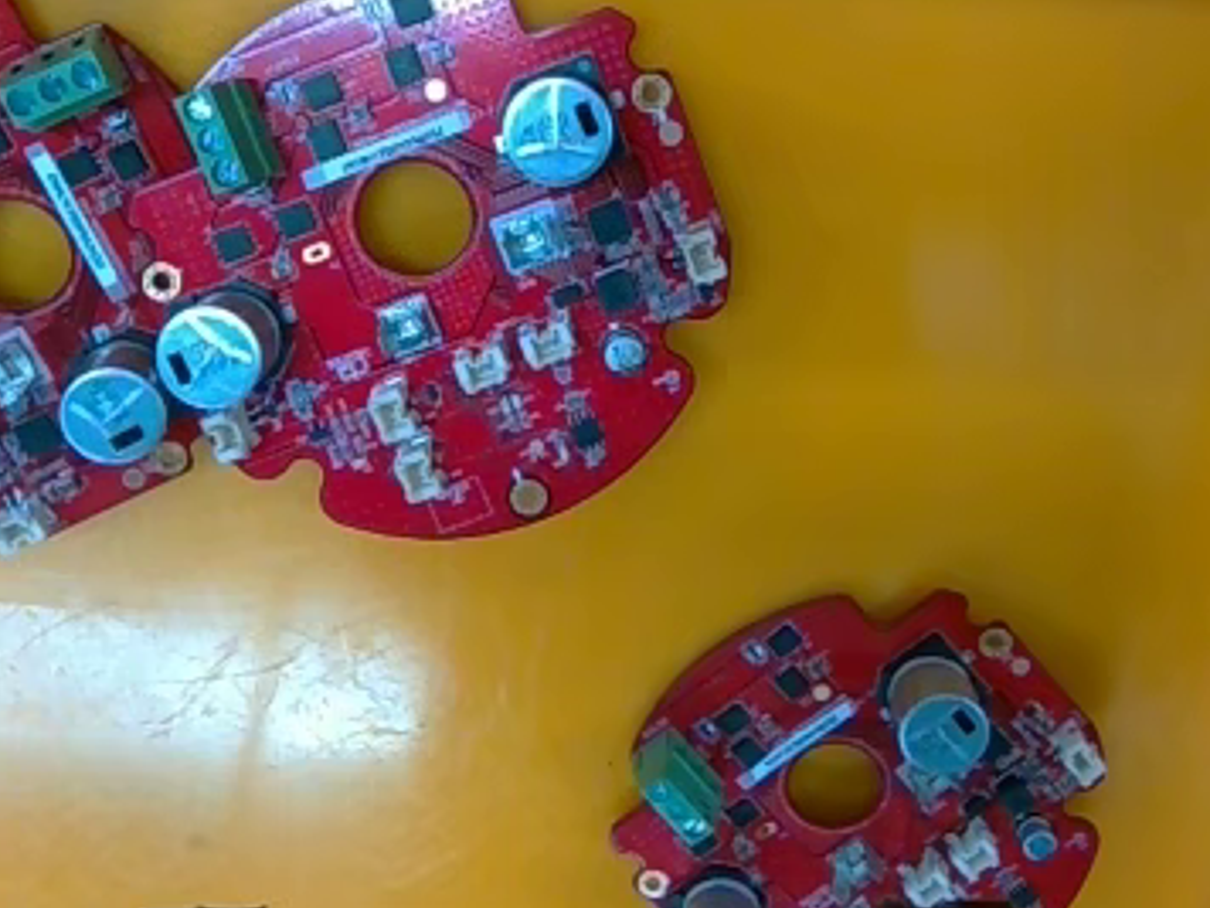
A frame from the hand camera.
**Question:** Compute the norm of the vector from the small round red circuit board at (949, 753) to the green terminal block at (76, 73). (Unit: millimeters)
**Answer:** 183 mm

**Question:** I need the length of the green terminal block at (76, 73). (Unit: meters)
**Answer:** 0.018 m

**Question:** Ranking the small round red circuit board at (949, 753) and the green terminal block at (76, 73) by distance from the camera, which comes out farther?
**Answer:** the small round red circuit board

